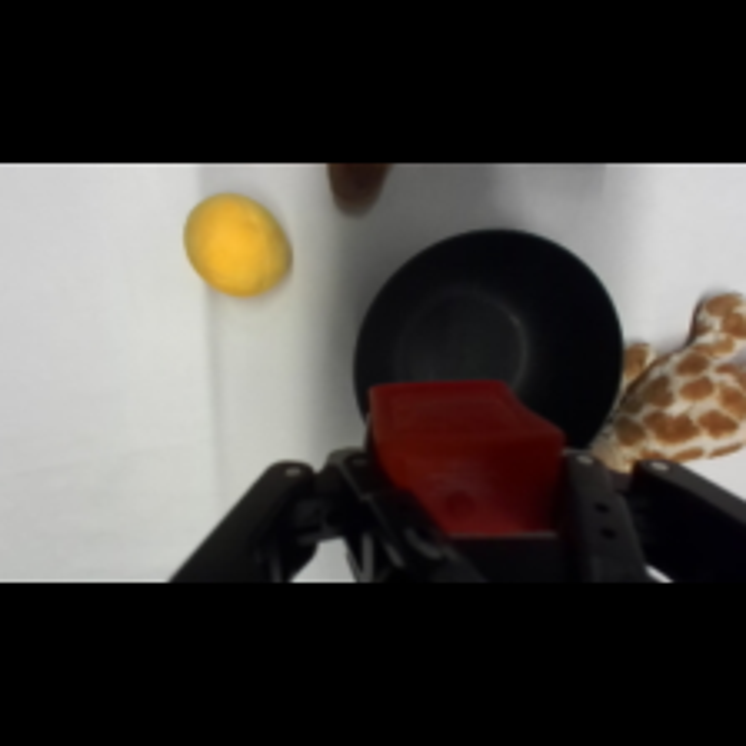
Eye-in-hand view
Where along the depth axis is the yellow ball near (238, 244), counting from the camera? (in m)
0.250 m

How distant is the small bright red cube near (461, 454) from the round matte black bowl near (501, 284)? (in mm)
218 mm

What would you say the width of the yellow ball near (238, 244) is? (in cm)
6.0 cm

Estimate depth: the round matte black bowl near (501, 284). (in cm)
29.7 cm

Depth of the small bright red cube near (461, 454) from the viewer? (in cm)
11.1 cm

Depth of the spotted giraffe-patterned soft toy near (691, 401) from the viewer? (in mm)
282 mm

